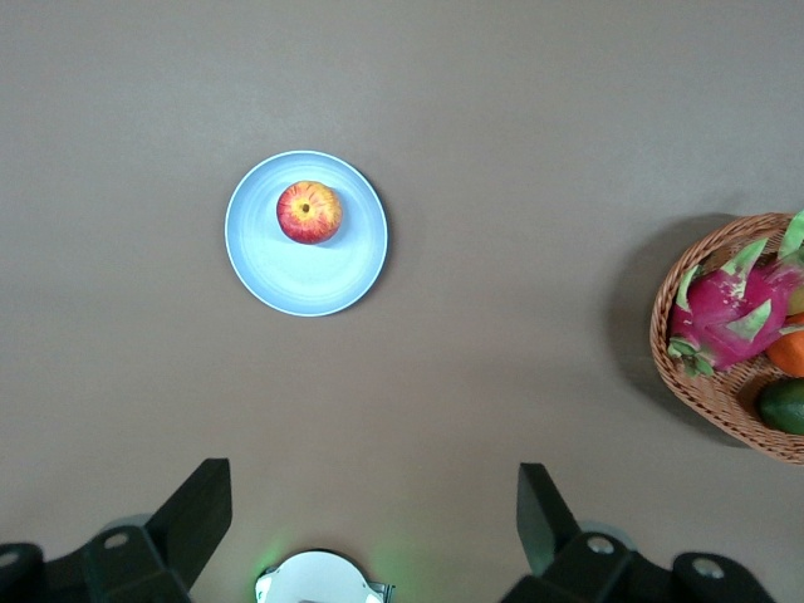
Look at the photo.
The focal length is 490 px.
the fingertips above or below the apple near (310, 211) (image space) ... Below
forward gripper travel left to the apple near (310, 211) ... 15.3 in
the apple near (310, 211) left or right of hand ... Left
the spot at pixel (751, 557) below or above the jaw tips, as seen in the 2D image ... Below
